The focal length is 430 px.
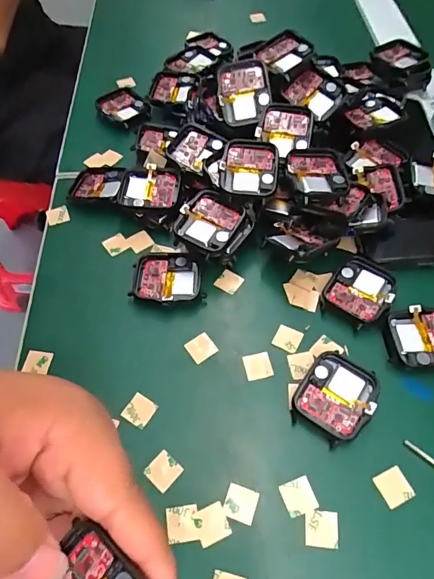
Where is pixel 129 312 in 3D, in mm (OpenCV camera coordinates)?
(-56, 15, 276)

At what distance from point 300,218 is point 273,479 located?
0.158 m

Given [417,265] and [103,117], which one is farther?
[103,117]

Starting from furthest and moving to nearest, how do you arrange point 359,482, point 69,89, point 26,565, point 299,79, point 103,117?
point 69,89, point 103,117, point 299,79, point 359,482, point 26,565

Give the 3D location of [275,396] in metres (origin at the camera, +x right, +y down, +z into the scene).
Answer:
(0.033, 0.060, 0.241)

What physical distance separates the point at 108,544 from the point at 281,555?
0.087m

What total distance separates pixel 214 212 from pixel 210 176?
34mm

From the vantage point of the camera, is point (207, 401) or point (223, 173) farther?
point (223, 173)

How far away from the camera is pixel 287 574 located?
194 mm

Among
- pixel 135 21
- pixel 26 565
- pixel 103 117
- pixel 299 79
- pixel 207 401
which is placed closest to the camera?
pixel 26 565

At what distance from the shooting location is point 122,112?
36.6 centimetres

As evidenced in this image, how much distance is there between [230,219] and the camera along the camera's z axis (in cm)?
27.5

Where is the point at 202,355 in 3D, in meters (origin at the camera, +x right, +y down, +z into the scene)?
(-0.009, 0.039, 0.254)

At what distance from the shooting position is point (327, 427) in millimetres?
224

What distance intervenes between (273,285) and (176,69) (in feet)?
0.752

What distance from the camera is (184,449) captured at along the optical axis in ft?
0.744

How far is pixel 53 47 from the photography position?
0.702 m

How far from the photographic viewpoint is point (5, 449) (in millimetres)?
156

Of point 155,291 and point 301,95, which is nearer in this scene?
point 155,291

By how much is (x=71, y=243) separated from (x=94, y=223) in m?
0.021

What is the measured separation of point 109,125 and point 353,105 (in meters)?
0.202

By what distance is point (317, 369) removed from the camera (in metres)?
0.238

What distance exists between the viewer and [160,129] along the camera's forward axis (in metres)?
0.347
